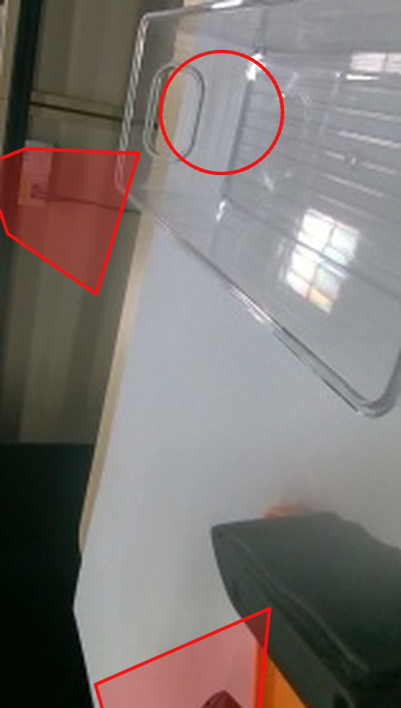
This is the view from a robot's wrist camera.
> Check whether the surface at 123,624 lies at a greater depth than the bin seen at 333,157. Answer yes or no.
yes
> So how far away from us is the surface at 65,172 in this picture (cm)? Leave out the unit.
144.1
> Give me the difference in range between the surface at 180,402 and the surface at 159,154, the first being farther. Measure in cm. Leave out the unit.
8.7
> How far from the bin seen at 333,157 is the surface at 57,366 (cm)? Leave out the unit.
153.3
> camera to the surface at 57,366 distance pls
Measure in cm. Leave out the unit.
170.1
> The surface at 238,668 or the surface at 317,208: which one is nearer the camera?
surface at 317,208
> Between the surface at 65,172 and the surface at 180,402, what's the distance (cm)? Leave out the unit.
119.8
